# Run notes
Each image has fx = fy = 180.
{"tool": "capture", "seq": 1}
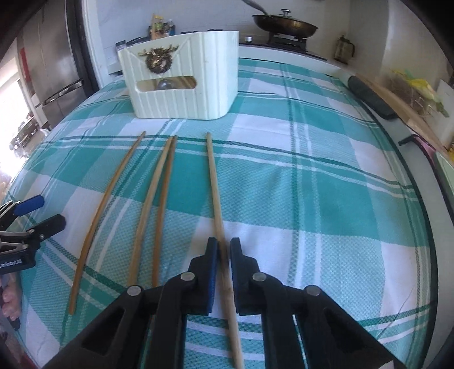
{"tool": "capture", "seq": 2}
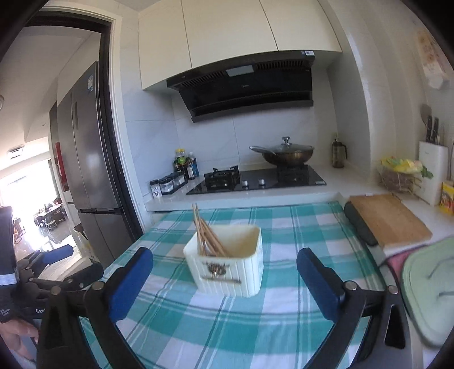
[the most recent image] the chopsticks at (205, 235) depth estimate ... 17 in.
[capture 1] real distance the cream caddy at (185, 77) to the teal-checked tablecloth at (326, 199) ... 8 in.
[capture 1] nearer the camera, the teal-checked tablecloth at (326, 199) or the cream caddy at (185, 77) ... The teal-checked tablecloth.
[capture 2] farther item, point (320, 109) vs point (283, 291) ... Point (320, 109).
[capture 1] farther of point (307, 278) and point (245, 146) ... Point (245, 146).
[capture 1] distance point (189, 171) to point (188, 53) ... 6 in.
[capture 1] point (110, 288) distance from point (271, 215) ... 6 in.
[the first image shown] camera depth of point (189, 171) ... 7 in.
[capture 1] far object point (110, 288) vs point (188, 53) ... Point (188, 53).
